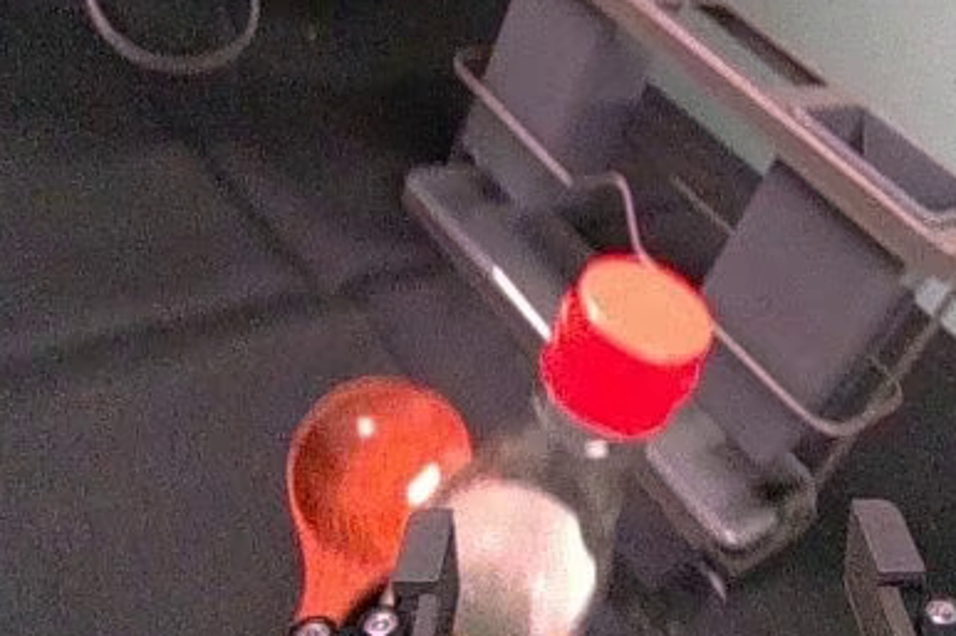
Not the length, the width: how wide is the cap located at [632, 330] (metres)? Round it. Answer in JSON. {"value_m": 0.03}
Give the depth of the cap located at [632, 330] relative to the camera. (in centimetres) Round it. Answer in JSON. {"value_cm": 19}
